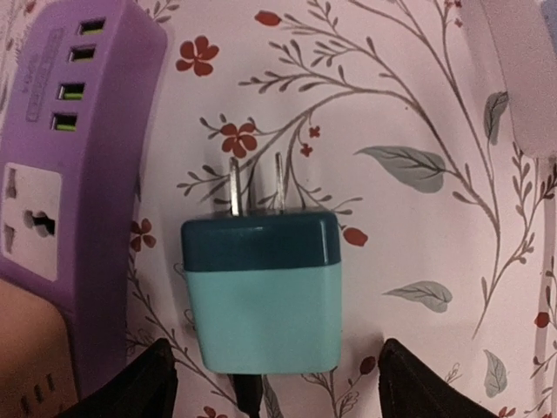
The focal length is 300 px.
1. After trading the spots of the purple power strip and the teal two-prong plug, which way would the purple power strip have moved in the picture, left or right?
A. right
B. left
A. right
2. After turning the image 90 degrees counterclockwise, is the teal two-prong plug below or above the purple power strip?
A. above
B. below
A. above
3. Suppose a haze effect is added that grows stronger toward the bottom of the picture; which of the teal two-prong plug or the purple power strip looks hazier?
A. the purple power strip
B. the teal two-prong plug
B. the teal two-prong plug
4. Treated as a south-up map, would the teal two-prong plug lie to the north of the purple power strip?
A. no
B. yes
B. yes
